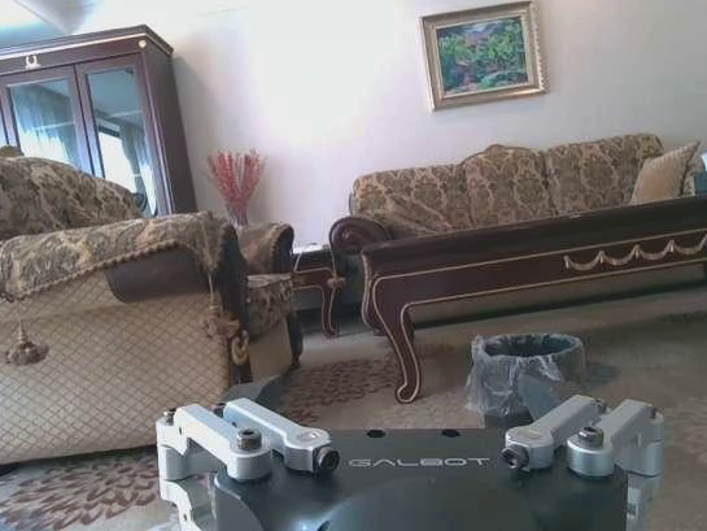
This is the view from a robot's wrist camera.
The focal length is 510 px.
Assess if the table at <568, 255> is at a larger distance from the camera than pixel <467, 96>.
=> No
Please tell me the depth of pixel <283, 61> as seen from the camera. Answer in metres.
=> Pixel <283, 61> sits about 3.594 metres away.
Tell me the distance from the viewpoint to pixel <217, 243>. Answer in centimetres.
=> Roughly 133.3 centimetres from the viewpoint.
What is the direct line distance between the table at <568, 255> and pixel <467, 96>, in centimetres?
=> Looks like 228.9 centimetres.
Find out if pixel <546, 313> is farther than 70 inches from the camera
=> Yes
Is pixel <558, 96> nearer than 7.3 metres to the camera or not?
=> Yes
